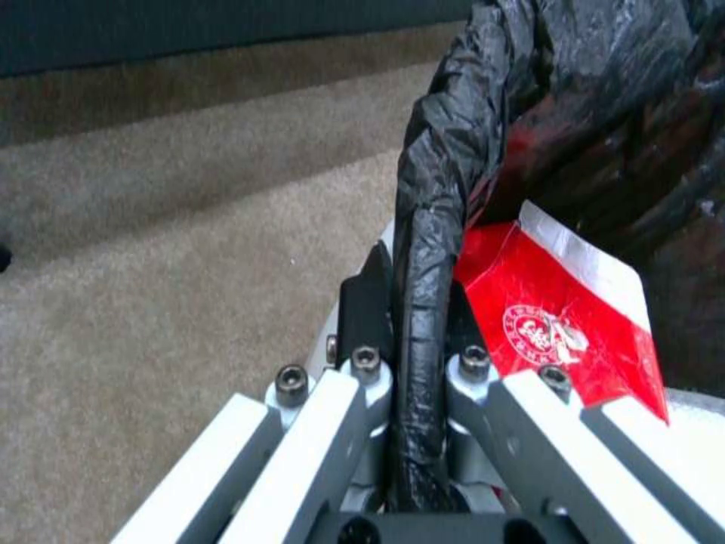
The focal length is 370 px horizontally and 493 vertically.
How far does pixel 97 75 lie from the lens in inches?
19.40

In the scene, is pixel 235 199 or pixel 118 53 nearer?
pixel 118 53

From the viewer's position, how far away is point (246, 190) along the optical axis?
493mm

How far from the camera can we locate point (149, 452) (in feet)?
1.178

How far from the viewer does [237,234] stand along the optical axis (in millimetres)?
467

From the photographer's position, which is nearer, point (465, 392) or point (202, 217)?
point (465, 392)

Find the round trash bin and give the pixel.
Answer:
(430, 250)

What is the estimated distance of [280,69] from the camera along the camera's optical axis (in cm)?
58.8

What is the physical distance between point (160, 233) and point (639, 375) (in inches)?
18.21

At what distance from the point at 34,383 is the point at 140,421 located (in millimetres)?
100

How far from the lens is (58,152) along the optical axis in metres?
0.440

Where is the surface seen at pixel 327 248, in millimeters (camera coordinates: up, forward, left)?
(20, 492, 46)

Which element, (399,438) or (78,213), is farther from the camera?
(78,213)

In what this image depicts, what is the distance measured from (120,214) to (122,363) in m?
0.138

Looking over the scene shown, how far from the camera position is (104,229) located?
1.393ft

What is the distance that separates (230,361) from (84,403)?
0.448ft

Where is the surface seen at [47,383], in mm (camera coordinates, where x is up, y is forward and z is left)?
(-84, 358, 306)

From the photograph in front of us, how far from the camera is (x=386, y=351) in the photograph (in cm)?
10.6
